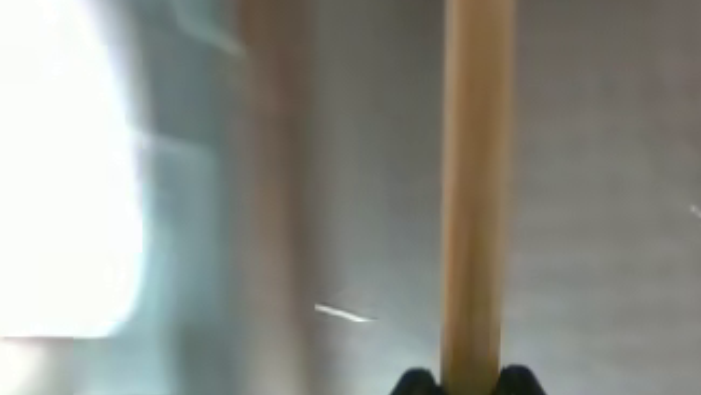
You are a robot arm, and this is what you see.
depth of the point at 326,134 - 27.5 centimetres
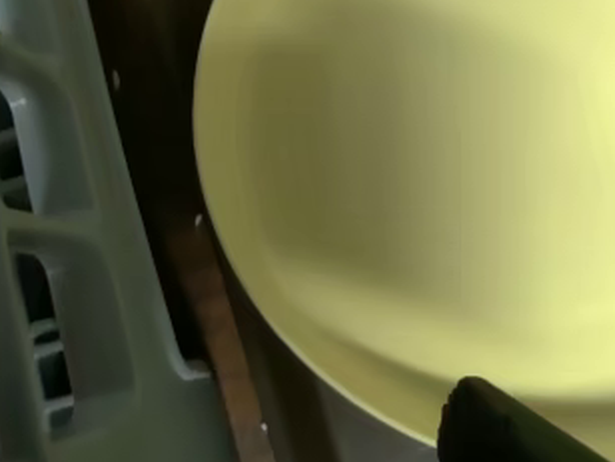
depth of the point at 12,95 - 13.2 centimetres
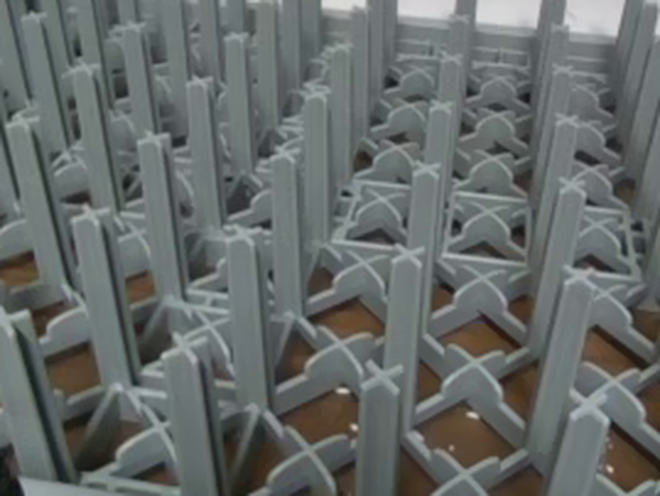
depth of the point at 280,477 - 26.7 centimetres
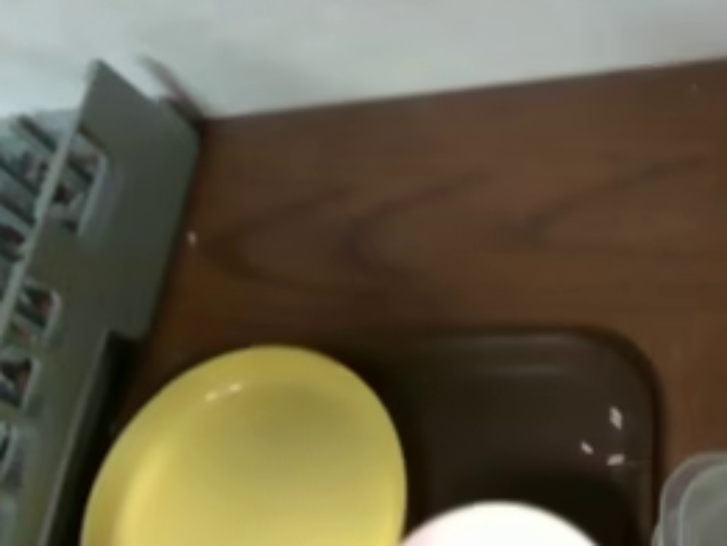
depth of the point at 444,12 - 51.5 centimetres
